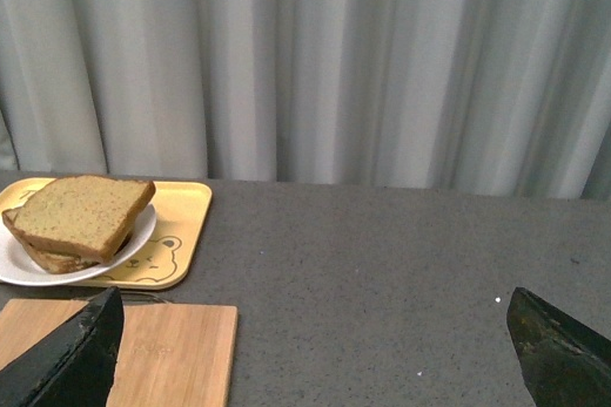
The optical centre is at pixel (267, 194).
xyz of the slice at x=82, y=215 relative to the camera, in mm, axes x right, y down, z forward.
(-204, 23, 516)
